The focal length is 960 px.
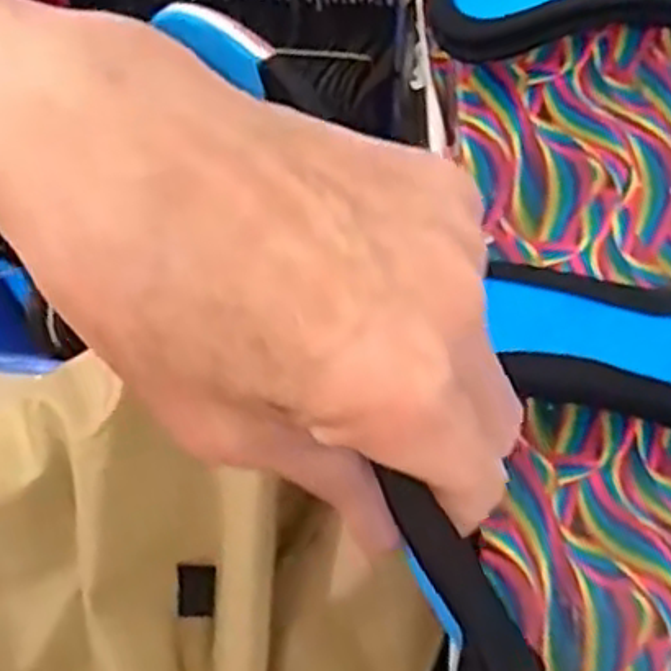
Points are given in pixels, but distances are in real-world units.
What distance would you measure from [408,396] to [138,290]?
51mm

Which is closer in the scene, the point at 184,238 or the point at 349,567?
the point at 184,238

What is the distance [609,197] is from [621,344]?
0.105 metres

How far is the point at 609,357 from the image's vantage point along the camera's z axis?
1.186ft

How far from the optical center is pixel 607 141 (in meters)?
0.453

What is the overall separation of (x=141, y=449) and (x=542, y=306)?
0.646 ft

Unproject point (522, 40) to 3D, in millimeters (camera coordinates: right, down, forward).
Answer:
(88, -139, 445)

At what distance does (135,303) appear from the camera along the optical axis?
17.3 cm

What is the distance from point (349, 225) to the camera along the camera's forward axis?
0.177 m

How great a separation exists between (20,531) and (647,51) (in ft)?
1.257

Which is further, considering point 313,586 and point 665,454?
point 313,586

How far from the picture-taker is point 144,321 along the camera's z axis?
17.4cm

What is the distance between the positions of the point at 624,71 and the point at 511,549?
0.249 meters

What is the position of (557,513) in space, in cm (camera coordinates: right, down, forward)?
(8.9, 7.2, 38.2)

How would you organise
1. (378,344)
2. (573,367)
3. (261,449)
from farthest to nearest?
1. (573,367)
2. (261,449)
3. (378,344)

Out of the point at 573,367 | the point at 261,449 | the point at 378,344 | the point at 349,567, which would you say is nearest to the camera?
the point at 378,344

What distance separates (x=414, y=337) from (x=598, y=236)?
0.290 meters

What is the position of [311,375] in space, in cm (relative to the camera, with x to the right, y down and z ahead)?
(-0.4, 0.7, 16.9)

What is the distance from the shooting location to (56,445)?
467mm

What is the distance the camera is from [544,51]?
1.546 ft

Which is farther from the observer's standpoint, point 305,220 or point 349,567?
point 349,567

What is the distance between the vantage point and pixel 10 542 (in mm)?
464

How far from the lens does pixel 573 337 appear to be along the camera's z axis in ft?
1.192
